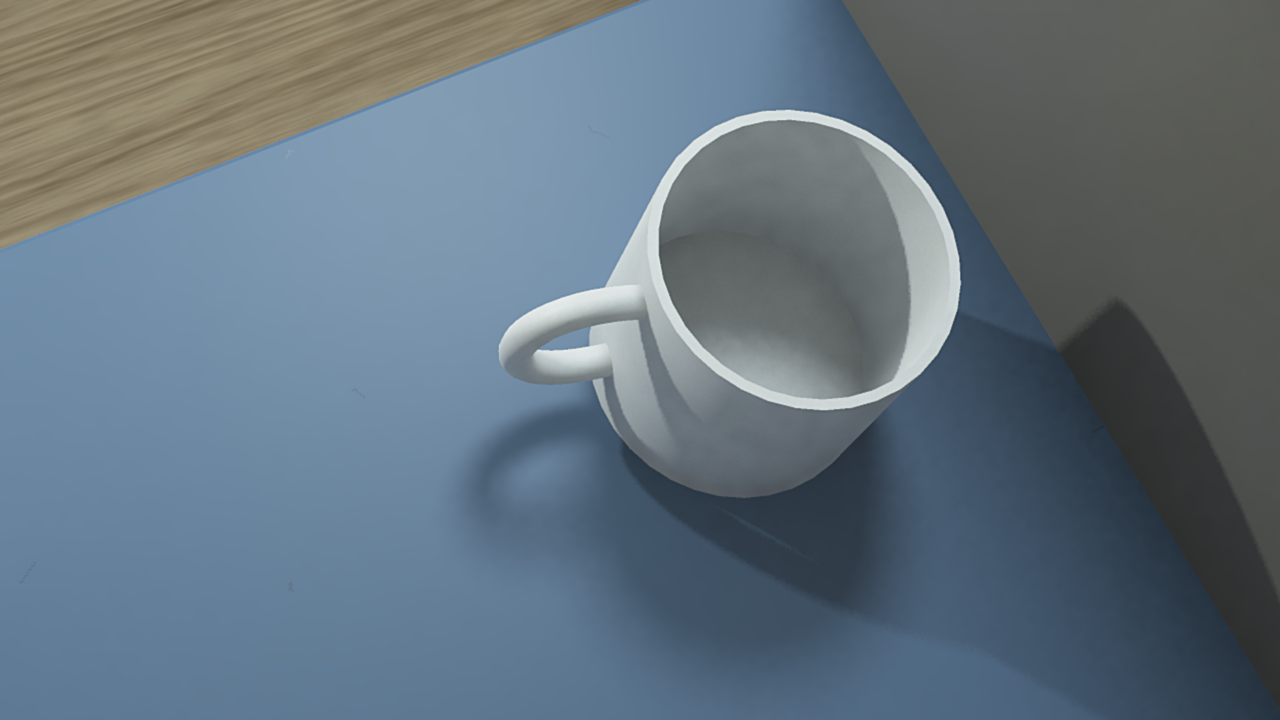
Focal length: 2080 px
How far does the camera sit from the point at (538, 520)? About 61.4 cm from the camera.
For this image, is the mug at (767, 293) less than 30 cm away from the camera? nope
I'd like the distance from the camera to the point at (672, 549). 62.0 cm from the camera.
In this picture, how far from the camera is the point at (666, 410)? Roughly 59.2 cm.
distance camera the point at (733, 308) Roughly 64.9 cm from the viewpoint.
